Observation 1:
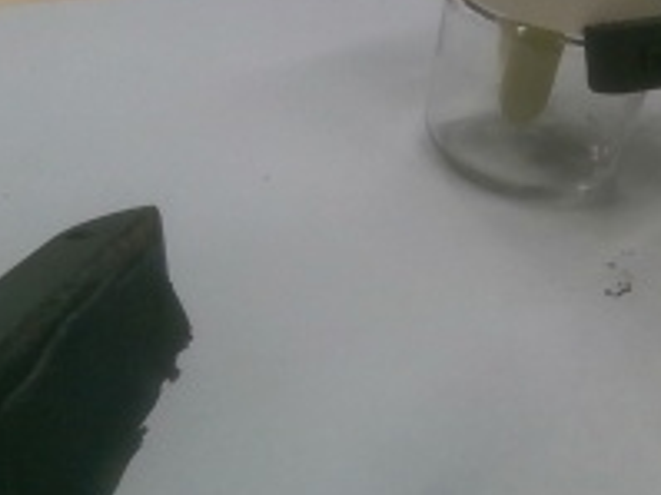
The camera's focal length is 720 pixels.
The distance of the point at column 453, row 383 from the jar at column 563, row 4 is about 126 millimeters.
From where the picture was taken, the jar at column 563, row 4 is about 223 millimeters away.
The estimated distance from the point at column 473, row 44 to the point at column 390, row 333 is 110 millimeters.
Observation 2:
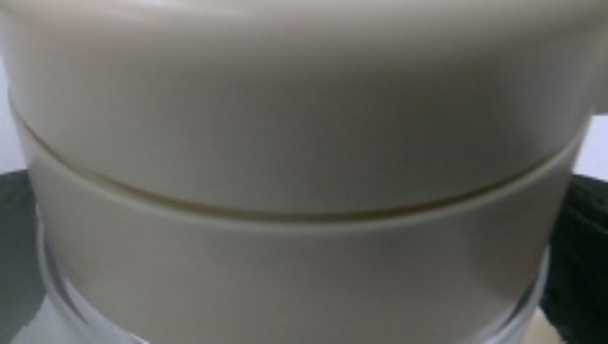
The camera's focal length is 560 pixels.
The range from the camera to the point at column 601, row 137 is 227 millimeters.
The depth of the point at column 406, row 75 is 41 millimeters.
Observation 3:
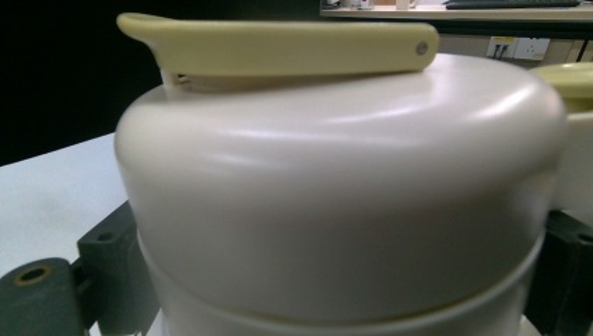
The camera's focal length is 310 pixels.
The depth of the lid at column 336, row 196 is 44 millimeters.
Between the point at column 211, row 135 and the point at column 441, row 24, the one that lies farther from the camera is the point at column 441, row 24.
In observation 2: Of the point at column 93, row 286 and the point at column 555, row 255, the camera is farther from the point at column 555, row 255.
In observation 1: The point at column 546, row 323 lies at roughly 222 millimeters from the camera.
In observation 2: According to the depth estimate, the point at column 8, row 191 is 73 millimeters from the camera.
